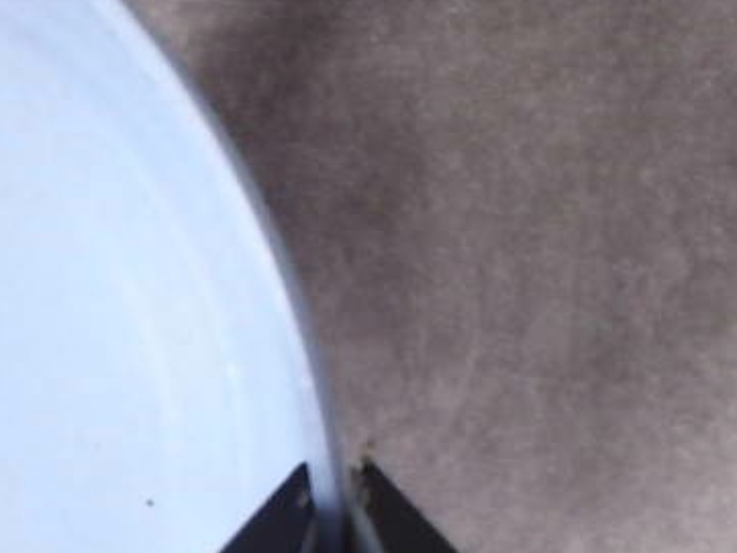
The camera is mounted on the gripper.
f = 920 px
- the spot at column 674, row 74 z distance from camera (cm): 24.4
- distance from camera to the spot at column 490, row 288 (cm): 25.6
- dist the spot at column 260, row 121 to the spot at column 701, row 258 (cm): 14.2
- 3D distance between the spot at column 490, row 288 and the spot at column 35, row 368 (cm): 13.2
- farther target (the spot at column 701, row 258, the spot at column 199, row 472): spot at column 701, row 258
- camera depth of the spot at column 260, row 121 (cm): 29.8
- viewer distance to the spot at column 35, row 368 (cm): 16.5
- the spot at column 158, row 225 distance from lens (cm): 14.6
